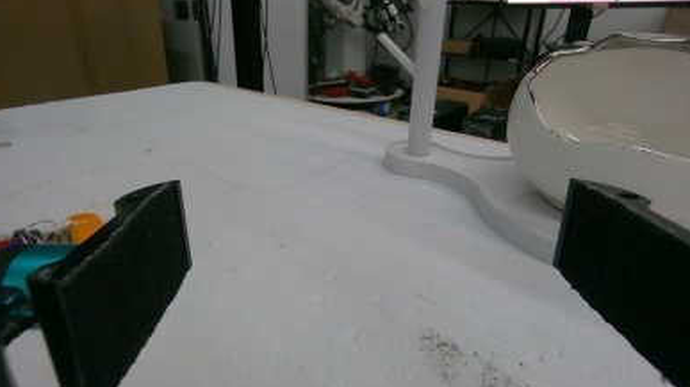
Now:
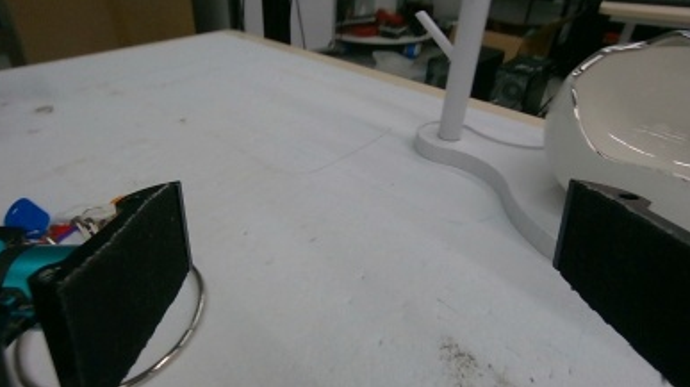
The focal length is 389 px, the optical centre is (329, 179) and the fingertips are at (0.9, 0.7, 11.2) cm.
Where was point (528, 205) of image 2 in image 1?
[502, 205]
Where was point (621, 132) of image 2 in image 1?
[578, 131]
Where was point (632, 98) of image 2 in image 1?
[585, 99]
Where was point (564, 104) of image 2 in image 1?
[521, 108]
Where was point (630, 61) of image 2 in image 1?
[578, 64]
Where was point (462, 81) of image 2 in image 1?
[426, 96]
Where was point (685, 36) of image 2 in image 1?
[624, 36]
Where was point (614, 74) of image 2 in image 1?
[566, 77]
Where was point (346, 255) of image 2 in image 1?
[317, 259]
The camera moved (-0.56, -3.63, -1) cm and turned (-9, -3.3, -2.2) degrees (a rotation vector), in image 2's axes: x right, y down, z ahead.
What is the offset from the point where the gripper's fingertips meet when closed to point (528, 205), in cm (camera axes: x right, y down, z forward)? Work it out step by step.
Match in image 1: (502, 205)
Lens distortion: small
With the camera's turn undone = (502, 205) rotated by (9, 3.3, 2.2) degrees = (530, 151)
Shift in y = 151 - 205 = -54 px
Pixels from centre = 151 - 179 = -28 px
Depth = (focal length · move down - pixels from centre · move ahead) / shift = (389 · (-3.63) - (-28) · (-1)) / (-54) = (-1412.07 - 28) / (-54) = -1440.07 / (-54) = 26.7 cm
Right of the camera = (x - centre x) · depth / focal length = (528 - 329) · 26.7 / 389 = 13.7 cm
Down from the camera = (y - centre y) · depth / focal length = (205 - 179) · 26.7 / 389 = 1.8 cm
From the fingertips = (right, down, depth) - fingertips = (13.7, 1.8, 26.7) - (0.9, 0.7, 11.2) = (12.8, 1.1, 15.5) cm
Between the fingers? no
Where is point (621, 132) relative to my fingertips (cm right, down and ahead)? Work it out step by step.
Match in image 1: (578, 131)
Lens distortion: small
With the camera's turn undone = (578, 131) rotated by (9, 3.3, 2.2) degrees = (622, 75)
Shift in y = 75 - 132 = -57 px
Pixels from centre = 75 - 179 = -104 px
Depth = (focal length · move down - pixels from centre · move ahead) / shift = (389 · (-3.63) - (-104) · (-1)) / (-57) = (-1412.07 - 104) / (-57) = -1516.07 / (-57) = 26.6 cm
Right of the camera ≈ 20.2 cm
Down from the camera ≈ -3.2 cm
From the fingertips = (right, down, depth) - fingertips = (20.2, -3.2, 26.6) - (0.9, 0.7, 11.2) = (19.3, -3.9, 15.4) cm
Between the fingers? no
